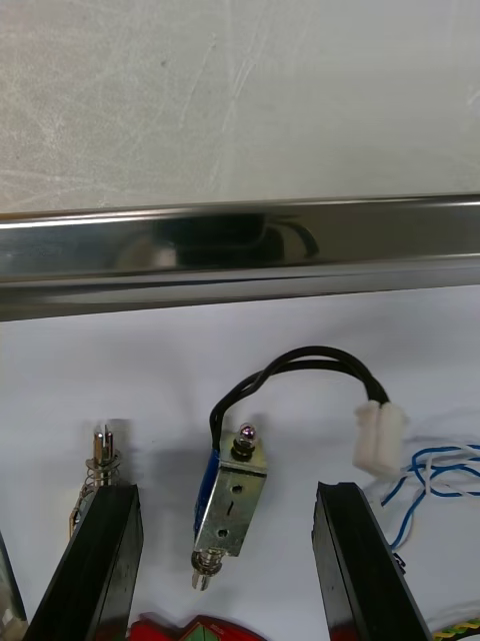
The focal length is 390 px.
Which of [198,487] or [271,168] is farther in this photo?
[198,487]

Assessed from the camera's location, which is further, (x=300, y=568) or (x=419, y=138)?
(x=300, y=568)

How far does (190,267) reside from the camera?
7.2 centimetres

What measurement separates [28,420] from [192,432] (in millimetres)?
46

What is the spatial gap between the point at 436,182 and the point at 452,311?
1.41 inches

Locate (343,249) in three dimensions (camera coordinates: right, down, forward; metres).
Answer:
(0.021, -0.011, 0.073)

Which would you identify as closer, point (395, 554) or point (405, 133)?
point (405, 133)

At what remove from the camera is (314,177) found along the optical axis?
0.325ft

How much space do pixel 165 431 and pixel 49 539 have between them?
2.09 inches

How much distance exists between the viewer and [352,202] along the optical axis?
0.231ft

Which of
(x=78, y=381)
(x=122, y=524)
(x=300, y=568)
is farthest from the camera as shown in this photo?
(x=300, y=568)

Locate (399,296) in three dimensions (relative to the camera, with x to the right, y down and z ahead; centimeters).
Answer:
(4.6, -0.4, 10.7)

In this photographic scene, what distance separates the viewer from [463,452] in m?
0.123

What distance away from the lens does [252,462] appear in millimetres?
106

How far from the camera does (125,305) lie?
10.3 cm

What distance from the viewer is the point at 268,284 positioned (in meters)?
0.102

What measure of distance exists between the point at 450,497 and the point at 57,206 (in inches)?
5.80

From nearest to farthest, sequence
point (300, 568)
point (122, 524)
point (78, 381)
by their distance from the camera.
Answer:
1. point (122, 524)
2. point (78, 381)
3. point (300, 568)

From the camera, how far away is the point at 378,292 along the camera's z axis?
0.107 m

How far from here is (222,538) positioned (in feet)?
0.354

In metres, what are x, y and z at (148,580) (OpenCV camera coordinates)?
(-0.027, 0.089, 0.128)

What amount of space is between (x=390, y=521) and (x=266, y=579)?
0.151ft

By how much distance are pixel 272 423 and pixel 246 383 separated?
0.015 metres
